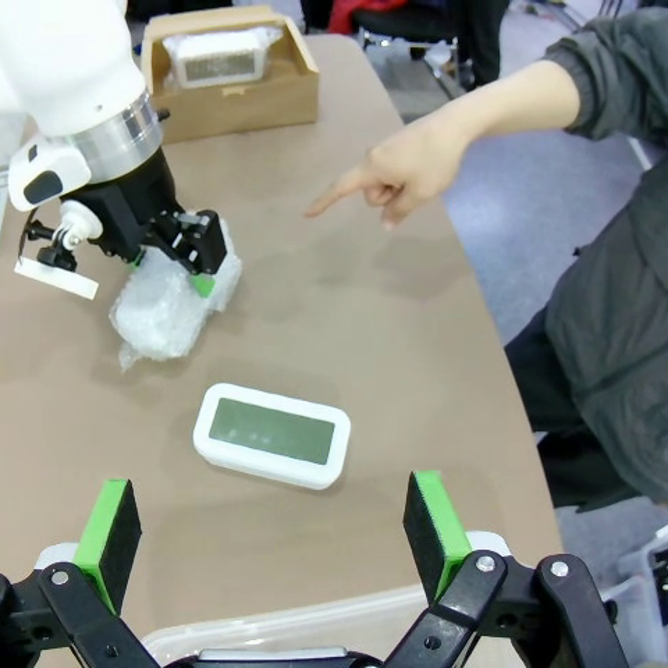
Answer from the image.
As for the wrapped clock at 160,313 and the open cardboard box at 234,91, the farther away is the open cardboard box.
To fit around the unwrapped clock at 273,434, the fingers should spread 0.07 m.
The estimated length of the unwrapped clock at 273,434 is 0.14 m.
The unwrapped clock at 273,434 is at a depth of 0.44 m.
